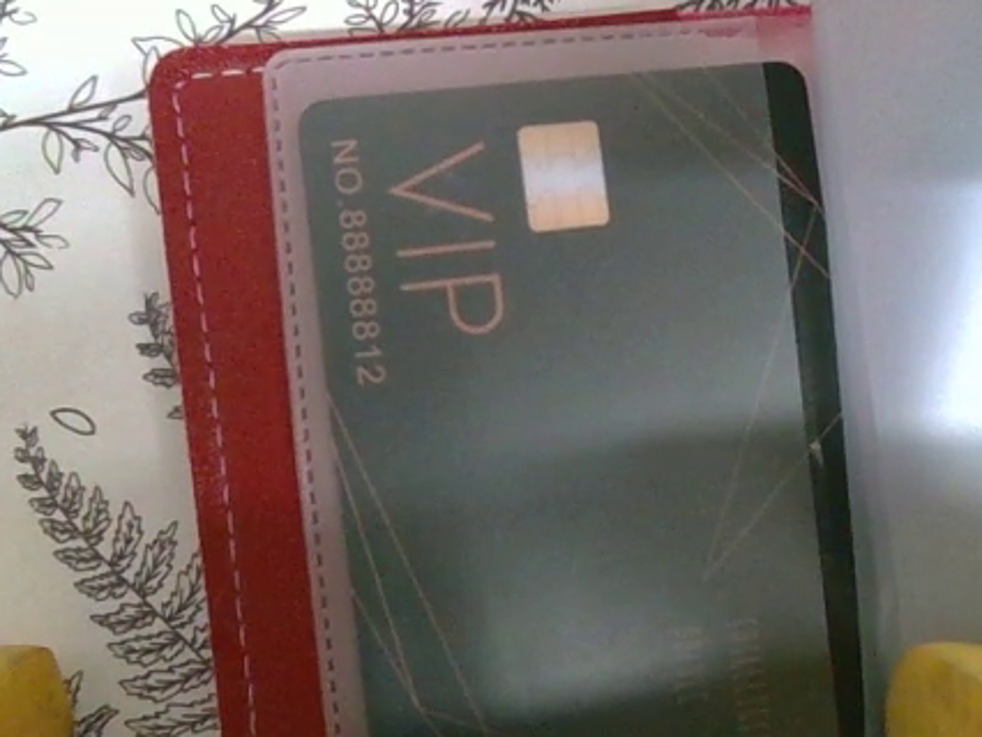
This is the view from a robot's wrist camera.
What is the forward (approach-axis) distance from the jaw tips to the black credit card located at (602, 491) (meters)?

0.008 meters

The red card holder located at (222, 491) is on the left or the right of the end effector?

left

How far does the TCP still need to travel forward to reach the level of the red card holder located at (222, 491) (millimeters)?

8 millimeters

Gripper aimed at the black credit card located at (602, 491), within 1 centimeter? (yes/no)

no

